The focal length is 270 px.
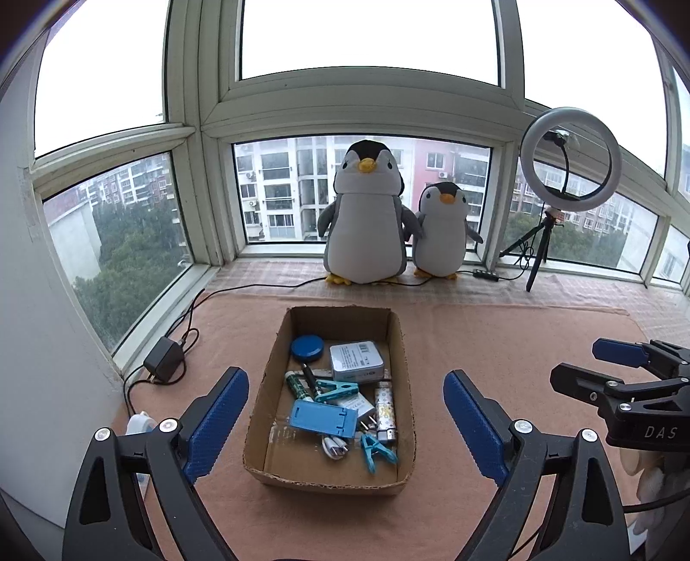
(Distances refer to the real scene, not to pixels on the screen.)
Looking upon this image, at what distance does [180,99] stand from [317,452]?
2.374 feet

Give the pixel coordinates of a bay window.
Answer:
(305, 172)

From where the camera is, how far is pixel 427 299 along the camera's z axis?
1.742ft

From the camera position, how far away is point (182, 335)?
43.2cm

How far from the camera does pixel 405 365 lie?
0.313 meters

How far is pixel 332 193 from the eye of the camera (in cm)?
62.3

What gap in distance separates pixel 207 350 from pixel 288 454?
9.60 inches

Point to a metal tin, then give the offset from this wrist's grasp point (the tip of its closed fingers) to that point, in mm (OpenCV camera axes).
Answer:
(357,361), offset (15, 54, 212)

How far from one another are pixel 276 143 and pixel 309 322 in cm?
44.5

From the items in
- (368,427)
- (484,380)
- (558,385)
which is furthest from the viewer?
(484,380)

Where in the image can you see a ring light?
(571,159)

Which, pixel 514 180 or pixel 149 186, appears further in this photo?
pixel 514 180

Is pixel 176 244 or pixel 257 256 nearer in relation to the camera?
pixel 176 244

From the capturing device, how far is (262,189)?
0.625m

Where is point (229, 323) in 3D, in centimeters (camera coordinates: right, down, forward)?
(-22.4, 5.4, 47.5)

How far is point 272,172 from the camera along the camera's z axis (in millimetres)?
598

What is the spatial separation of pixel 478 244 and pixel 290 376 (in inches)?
22.77

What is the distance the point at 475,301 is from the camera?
0.523 metres

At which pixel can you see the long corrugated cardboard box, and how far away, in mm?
(276,380), 337 mm

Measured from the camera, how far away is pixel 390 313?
402mm

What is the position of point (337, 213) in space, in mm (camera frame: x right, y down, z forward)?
(-19, -167, 527)
